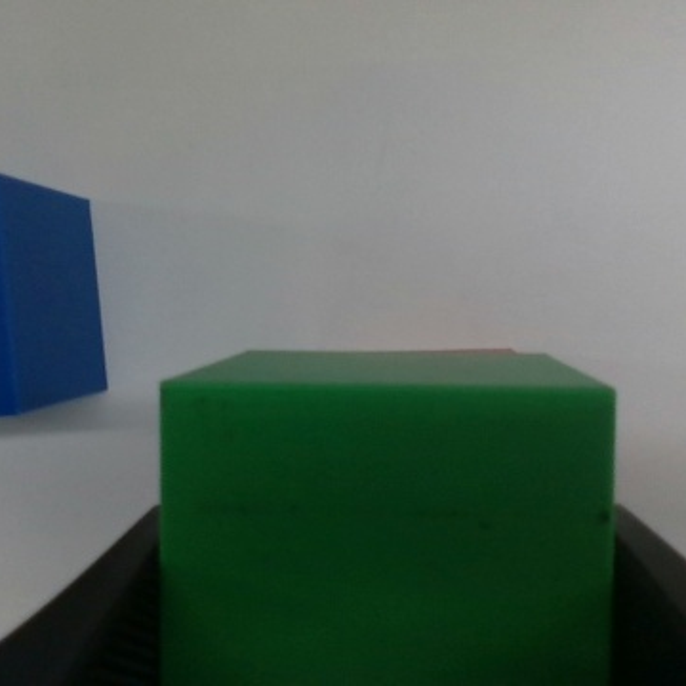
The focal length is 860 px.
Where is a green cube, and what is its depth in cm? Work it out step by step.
Position in the image: (387, 479)
Edges: (162, 519), (610, 519)
Span in the image = 610 - 162 = 448 px
True span ~ 5.1 cm
Depth = focal length * true span / span in the image = 860 * 5.1 / 448 = 9.8 cm
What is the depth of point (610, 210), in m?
0.21
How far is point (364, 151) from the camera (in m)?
0.21
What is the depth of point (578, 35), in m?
0.21
